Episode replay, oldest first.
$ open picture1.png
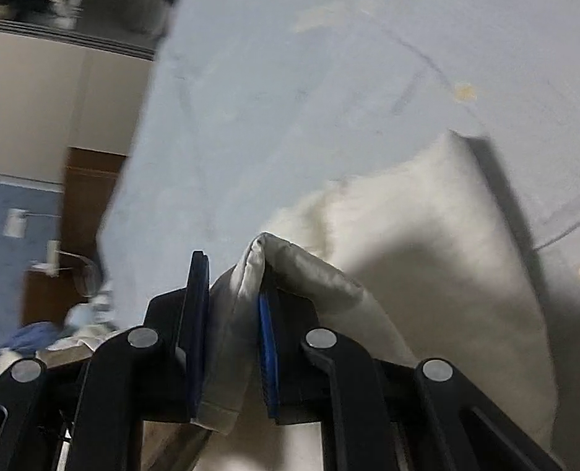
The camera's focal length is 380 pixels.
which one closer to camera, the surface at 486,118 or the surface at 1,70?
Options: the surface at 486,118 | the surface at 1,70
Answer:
the surface at 486,118
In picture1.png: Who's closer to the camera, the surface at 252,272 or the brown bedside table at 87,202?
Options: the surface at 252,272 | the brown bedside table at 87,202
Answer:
the surface at 252,272
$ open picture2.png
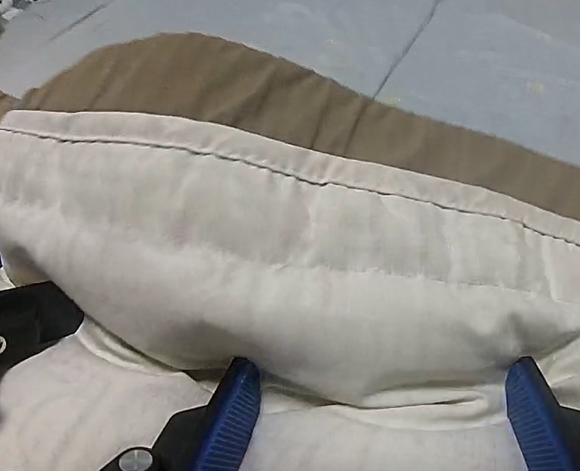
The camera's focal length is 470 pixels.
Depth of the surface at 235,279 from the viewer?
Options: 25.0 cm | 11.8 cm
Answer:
11.8 cm
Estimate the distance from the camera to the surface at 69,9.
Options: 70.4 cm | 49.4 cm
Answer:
70.4 cm
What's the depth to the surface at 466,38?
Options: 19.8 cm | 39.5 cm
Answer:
39.5 cm
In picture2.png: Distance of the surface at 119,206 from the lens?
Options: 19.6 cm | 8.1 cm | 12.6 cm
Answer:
12.6 cm
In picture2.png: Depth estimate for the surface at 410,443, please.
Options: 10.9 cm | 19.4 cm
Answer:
10.9 cm
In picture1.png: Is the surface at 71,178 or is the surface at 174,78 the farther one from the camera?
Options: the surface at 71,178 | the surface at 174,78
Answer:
the surface at 71,178
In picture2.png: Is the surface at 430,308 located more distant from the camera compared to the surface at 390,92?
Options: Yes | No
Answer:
No
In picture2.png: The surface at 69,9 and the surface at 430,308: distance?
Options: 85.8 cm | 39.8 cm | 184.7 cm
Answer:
85.8 cm
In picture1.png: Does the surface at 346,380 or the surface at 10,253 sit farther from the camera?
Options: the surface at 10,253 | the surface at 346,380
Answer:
the surface at 10,253
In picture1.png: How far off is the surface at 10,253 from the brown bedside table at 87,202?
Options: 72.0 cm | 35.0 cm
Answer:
72.0 cm
